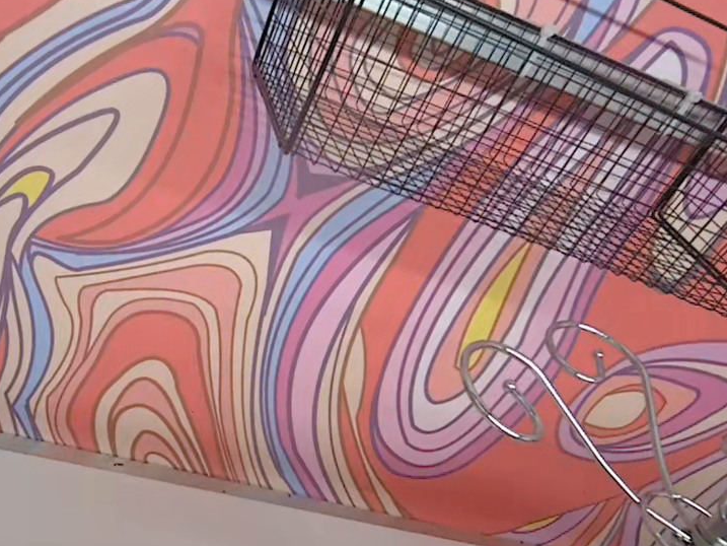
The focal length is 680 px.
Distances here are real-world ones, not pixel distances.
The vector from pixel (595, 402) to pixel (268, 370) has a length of 14 inches.
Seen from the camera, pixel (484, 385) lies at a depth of 29 inches.
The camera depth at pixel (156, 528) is 23 inches.
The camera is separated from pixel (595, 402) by 31 inches.
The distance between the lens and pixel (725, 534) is 13 inches.
